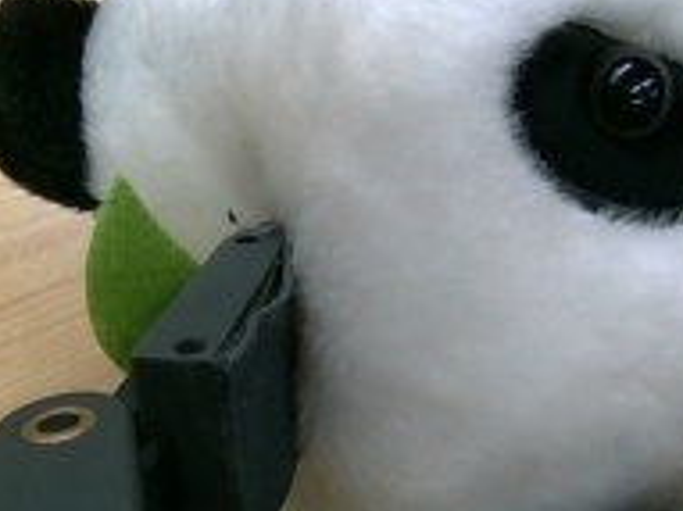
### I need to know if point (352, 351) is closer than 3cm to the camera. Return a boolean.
false

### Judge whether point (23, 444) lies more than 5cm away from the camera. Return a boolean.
true

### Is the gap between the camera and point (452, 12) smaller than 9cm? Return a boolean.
true

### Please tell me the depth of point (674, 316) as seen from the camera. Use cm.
7.0

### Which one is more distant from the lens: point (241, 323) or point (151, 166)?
point (151, 166)

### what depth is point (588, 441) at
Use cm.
7.2

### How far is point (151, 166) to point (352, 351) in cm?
3.8

